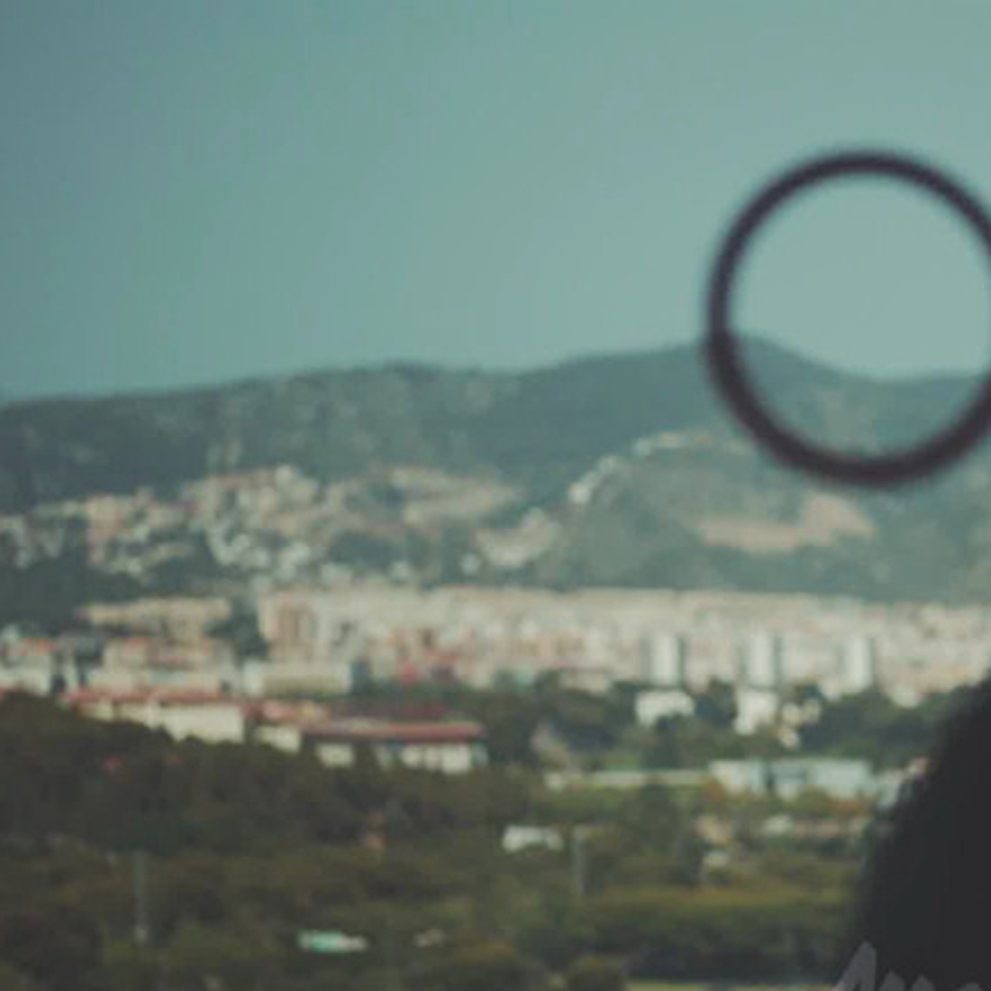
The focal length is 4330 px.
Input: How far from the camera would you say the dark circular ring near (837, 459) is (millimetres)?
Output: I'd estimate 2273 millimetres.
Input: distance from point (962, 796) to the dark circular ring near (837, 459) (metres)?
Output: approx 0.309 metres
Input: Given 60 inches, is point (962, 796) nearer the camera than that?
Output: No
